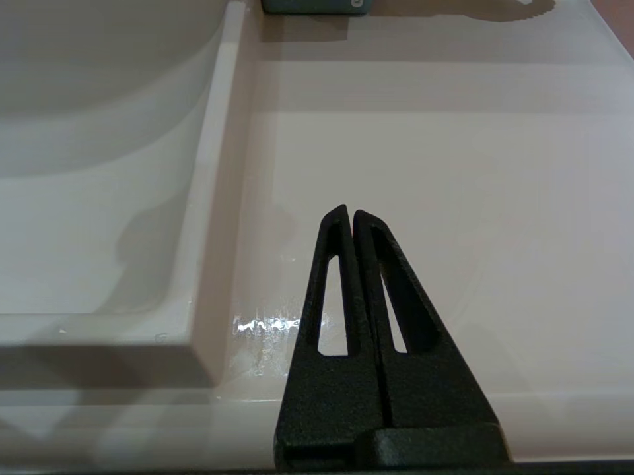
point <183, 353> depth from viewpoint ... 20.4 centimetres.
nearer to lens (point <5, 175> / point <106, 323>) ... Point <106, 323>.
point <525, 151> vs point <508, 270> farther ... Point <525, 151>.
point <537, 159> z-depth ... 32.6 centimetres.
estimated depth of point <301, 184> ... 31.6 centimetres.
